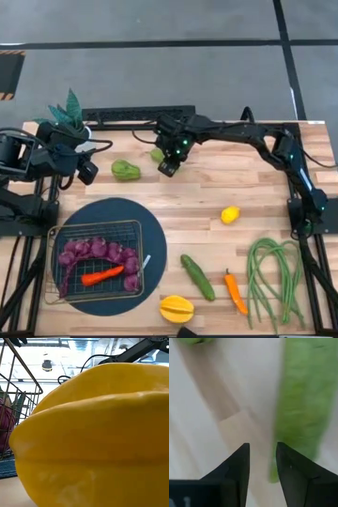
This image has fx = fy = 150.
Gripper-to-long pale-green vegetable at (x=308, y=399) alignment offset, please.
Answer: I'd say 2.9 cm right and 3.5 cm up.
